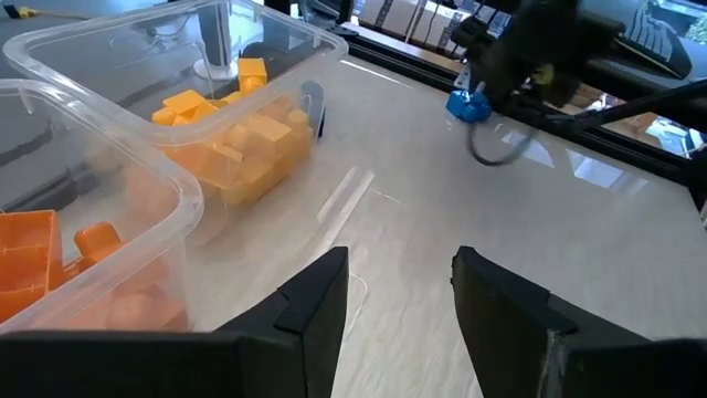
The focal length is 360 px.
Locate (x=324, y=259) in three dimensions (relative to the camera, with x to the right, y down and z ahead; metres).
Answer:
(-0.009, 0.015, 0.096)

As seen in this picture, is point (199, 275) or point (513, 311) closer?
point (513, 311)

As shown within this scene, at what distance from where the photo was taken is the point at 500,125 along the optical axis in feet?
2.11

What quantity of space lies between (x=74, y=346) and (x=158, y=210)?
0.838 feet

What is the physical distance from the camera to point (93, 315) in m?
0.19

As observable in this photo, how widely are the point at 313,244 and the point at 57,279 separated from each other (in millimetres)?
212

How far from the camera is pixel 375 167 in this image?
0.49 metres

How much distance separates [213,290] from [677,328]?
1.625 feet

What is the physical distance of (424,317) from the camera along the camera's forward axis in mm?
346

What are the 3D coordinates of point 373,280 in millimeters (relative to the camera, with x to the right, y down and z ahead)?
(18, 80, 366)

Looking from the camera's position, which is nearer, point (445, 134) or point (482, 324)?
point (482, 324)

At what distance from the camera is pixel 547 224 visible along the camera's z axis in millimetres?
477

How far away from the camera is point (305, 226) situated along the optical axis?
0.40 metres

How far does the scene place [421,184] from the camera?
48.8cm

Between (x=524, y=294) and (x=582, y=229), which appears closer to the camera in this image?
(x=524, y=294)

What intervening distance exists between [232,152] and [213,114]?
8.0 centimetres

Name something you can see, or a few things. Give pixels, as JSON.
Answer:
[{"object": "yellow bin", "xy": [211, 101]}]

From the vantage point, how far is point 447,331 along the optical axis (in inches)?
13.42
